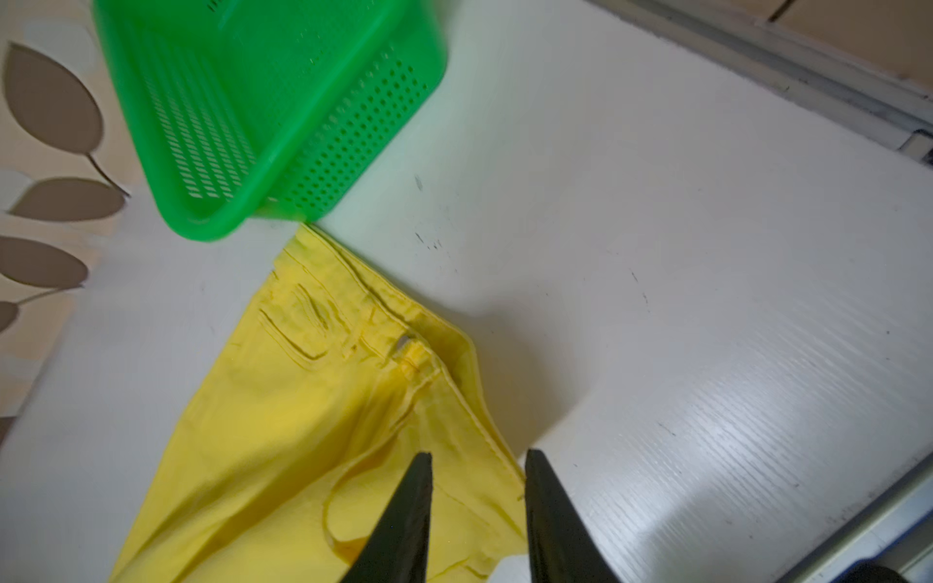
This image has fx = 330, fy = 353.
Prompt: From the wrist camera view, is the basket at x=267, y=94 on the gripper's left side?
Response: Yes

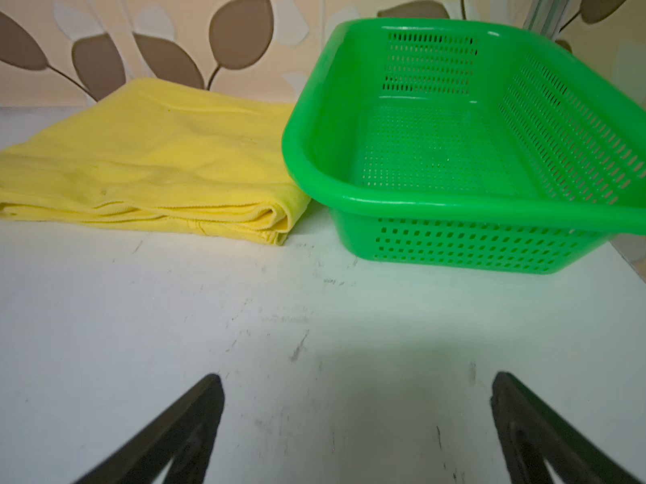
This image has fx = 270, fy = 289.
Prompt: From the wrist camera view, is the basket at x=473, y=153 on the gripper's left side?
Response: No

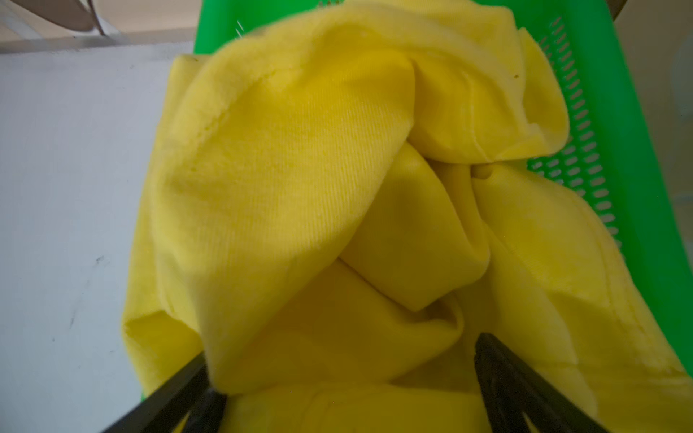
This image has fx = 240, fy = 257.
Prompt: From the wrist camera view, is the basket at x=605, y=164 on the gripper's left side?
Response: No

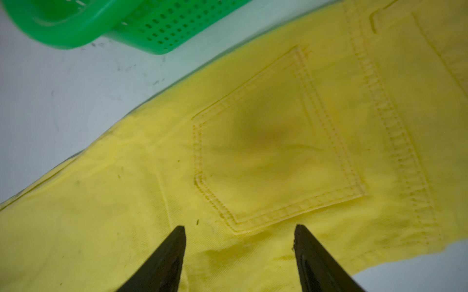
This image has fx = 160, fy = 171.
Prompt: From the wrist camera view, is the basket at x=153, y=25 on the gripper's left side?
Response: Yes

